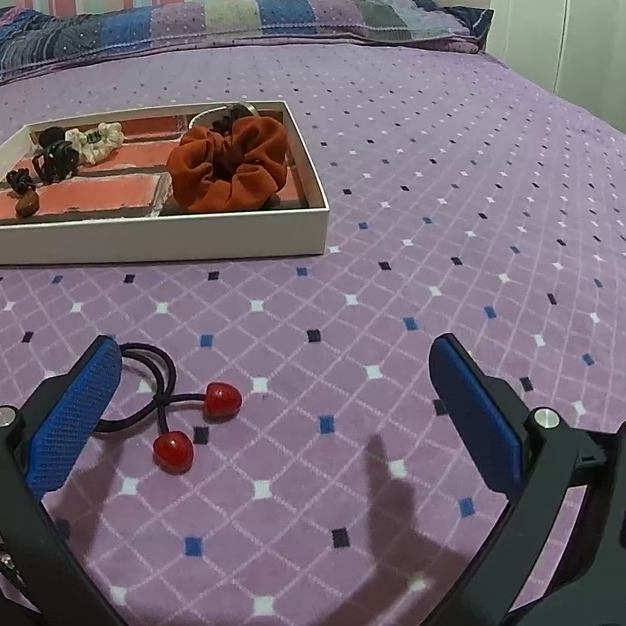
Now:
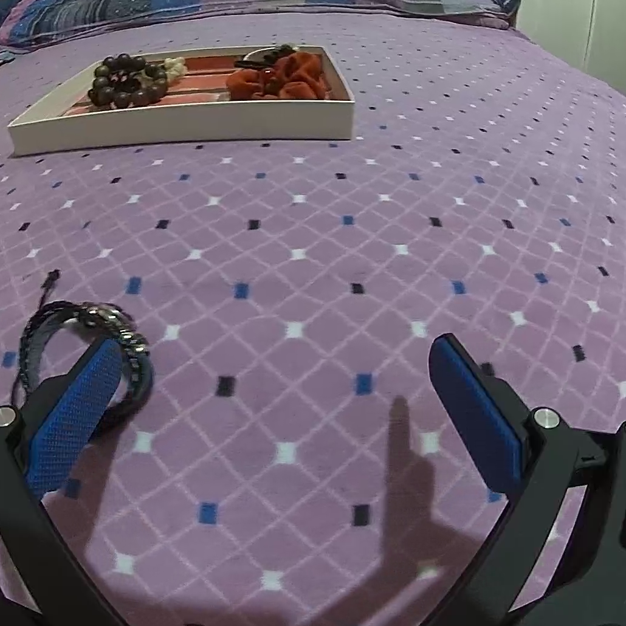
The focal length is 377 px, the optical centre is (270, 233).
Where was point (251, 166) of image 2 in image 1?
[196, 318]
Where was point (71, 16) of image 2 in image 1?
[18, 54]
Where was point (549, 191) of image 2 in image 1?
[568, 311]
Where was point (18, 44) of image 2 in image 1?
out of view
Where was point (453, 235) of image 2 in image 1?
hidden
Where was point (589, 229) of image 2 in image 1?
[613, 362]
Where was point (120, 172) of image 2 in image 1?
[35, 320]
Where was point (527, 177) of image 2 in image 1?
[543, 292]
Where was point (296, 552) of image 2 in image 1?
moved
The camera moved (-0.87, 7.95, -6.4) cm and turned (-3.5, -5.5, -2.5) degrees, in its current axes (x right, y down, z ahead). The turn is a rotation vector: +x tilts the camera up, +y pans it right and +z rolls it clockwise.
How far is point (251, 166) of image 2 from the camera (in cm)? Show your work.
In image 1: (196, 318)
Lens distortion: small
With the camera's turn undone = (196, 318) rotated by (3.5, 5.5, 2.5) degrees = (231, 291)
Parallax in y = 291 - 166 = 125 px
Pixels from centre = 291 - 233 = 58 px
Depth = (focal length · move down - pixels from centre · move ahead) / parallax = (377 · 7.95 - 58 · (-6.4)) / 125 = (2997.15 - (-371.2)) / 125 = 3368.35 / 125 = 26.9 cm
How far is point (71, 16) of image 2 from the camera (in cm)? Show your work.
In image 1: (18, 54)
Lens distortion: too large to triangulate
Depth ≈ 102.3 cm
